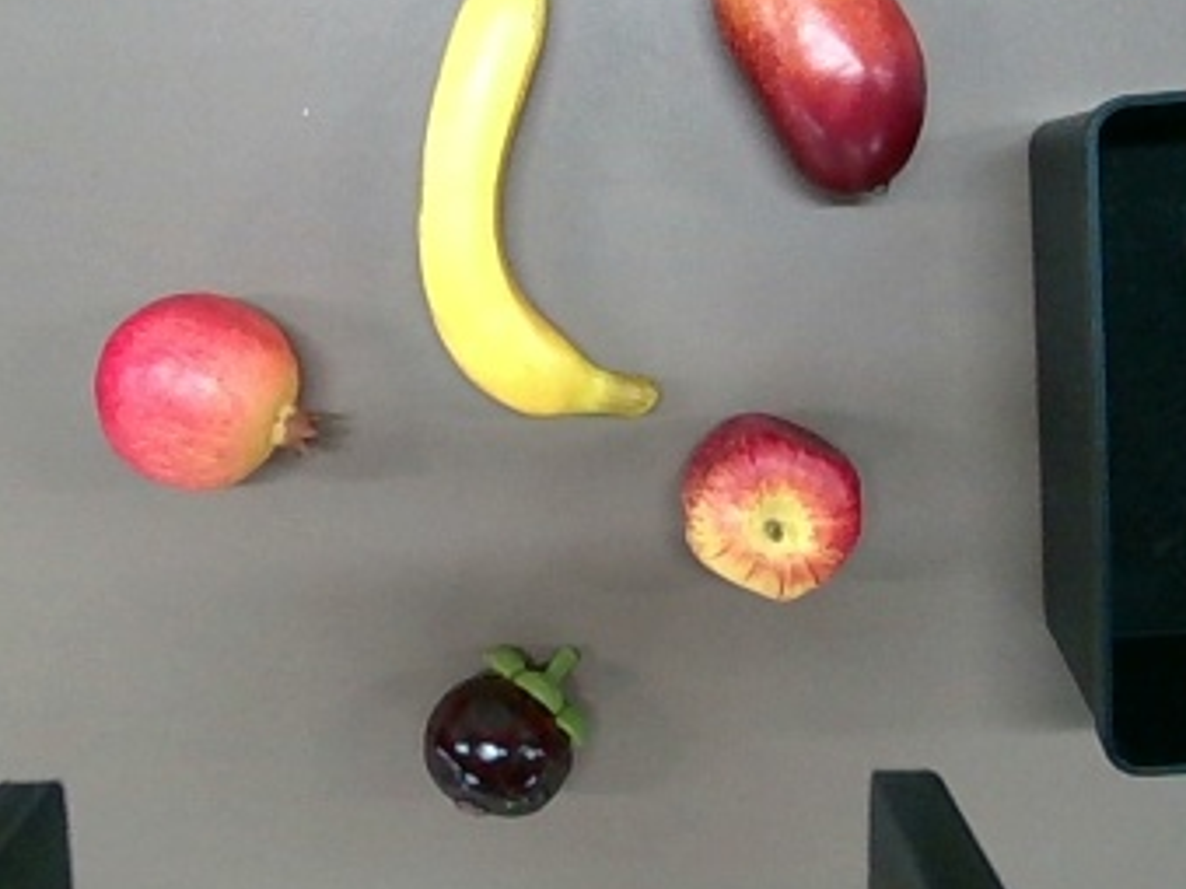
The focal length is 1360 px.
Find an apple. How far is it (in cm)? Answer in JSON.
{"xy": [774, 498], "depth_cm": 51.0}
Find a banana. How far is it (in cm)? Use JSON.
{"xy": [526, 365], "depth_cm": 53.6}
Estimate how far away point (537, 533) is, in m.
0.578
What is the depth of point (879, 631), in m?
0.578
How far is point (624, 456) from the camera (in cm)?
57.2
